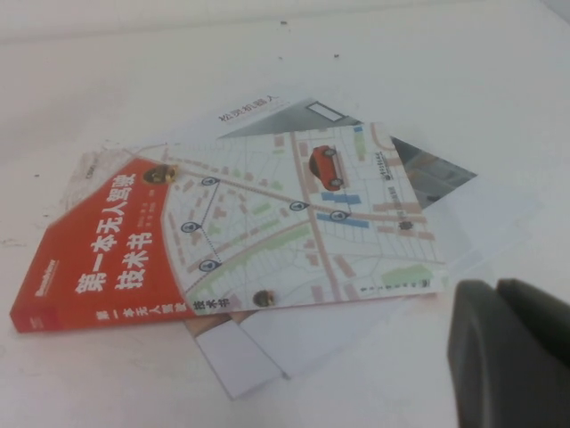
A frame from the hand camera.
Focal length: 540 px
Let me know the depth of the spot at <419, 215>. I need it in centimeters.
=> 34 centimeters
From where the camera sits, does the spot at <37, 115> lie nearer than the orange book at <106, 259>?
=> no
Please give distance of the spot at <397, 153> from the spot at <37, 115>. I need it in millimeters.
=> 377 millimeters
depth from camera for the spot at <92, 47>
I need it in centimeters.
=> 71 centimeters
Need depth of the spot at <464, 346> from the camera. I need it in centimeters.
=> 11 centimeters
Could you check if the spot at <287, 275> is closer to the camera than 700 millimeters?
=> yes
